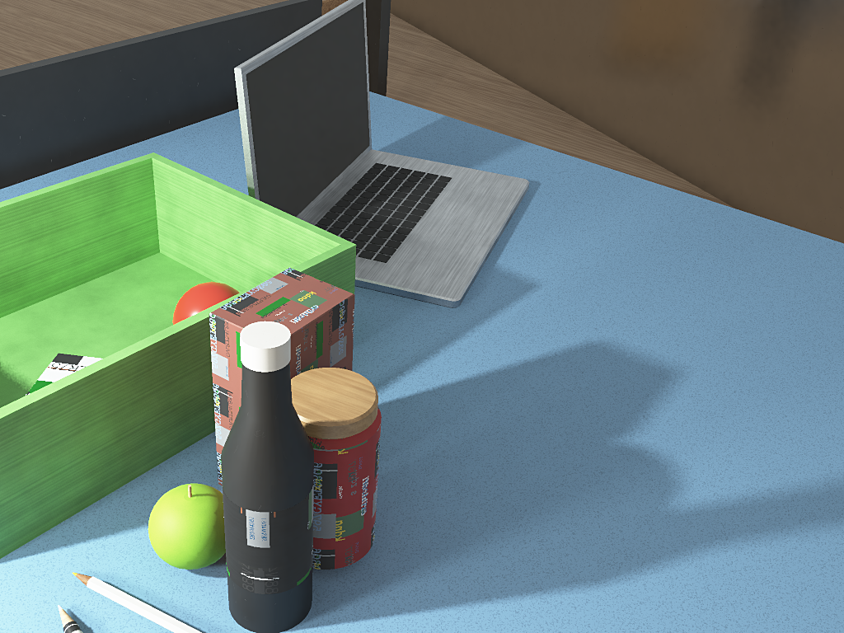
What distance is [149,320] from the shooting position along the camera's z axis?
39.80 inches

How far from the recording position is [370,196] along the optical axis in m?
1.275

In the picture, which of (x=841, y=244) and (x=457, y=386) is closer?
(x=457, y=386)

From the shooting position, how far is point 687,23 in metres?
3.174

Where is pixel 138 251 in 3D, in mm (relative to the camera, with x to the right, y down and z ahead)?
(-319, -73, 1107)

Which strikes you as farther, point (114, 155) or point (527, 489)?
point (114, 155)

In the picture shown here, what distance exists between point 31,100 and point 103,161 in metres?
0.121

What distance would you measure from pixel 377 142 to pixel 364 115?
0.105 m

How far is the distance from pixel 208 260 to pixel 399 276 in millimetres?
212

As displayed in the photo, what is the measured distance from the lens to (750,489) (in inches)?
33.63

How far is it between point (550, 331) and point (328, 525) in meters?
0.419

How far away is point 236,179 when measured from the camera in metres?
1.323

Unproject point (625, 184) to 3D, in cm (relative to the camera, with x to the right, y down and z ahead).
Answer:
(28.9, -18.8, 139.7)

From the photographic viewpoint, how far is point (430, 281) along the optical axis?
110.0 centimetres

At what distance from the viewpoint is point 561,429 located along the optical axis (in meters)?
0.907

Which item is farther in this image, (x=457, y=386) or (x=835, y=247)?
(x=835, y=247)

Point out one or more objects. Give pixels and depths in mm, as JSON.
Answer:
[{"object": "jar", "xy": [340, 461], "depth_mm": 681}]

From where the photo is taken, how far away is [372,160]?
1.378 meters
